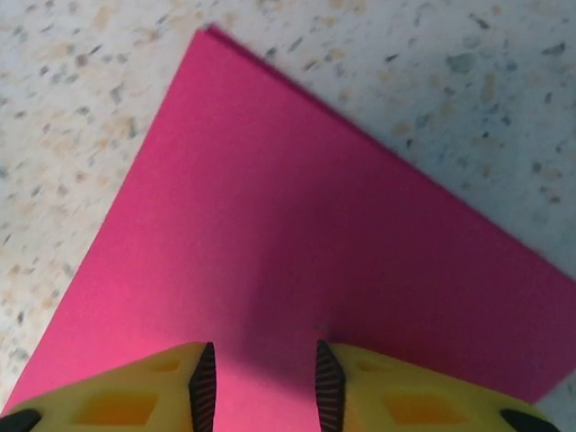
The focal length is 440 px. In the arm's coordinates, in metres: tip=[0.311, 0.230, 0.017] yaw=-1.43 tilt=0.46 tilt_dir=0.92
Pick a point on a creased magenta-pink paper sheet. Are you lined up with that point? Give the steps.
Creased magenta-pink paper sheet: at (264, 230)
Where the gripper would land: (276, 349)
Error right in the picture ≈ -0.002 m
Error up in the picture ≈ 0.028 m
Picture right, in the arm's axes = (cos(yaw), sin(yaw)) = (cos(-1.43), sin(-1.43)) = (0.140, -0.990)
Picture up, in the arm's axes = (-sin(yaw), cos(yaw)) = (0.990, 0.140)
Move = error right × picture right + error up × picture up = -0.002 × (0.140, -0.990) + 0.028 × (0.990, 0.140) = (0.027, 0.006) m
Goal = tip + move = (0.311, 0.230) + (0.027, 0.006) = (0.338, 0.236) m
Length of the move = √(0.027² + 0.006²) = 0.028 m
Lined up (within 0.02 m)? 0.028 ≥ 0.02, so no
